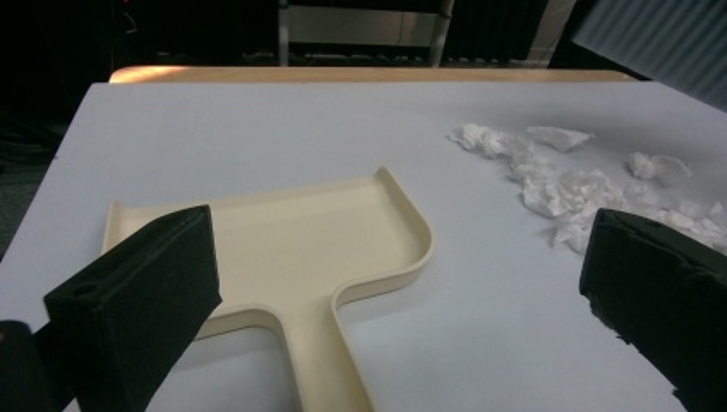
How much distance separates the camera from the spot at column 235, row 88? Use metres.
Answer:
0.379
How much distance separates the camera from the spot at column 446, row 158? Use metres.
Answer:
0.324
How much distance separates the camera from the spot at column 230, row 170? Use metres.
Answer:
0.275
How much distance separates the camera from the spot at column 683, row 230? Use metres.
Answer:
0.283
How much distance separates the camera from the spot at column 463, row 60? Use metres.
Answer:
2.417
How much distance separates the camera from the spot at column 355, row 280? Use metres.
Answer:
0.193
